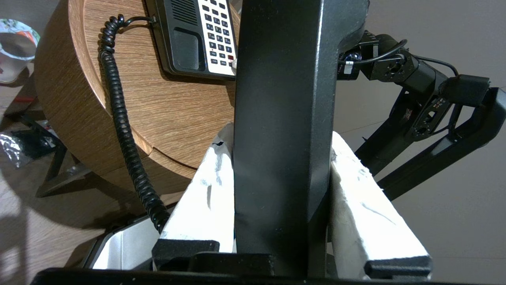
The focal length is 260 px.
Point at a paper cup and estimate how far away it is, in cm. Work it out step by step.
Pixel: (20, 37)
Opposite edges: (19, 21), (19, 73)
Size in pixels = 73 - 21 = 52 px
True size ≈ 12.4 cm
Depth = focal length · true size / size in pixels = 260 · 12.4 / 52 = 62.0 cm
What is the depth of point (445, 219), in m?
0.878
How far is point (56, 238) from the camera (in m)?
0.696
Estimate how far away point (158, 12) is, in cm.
35.0
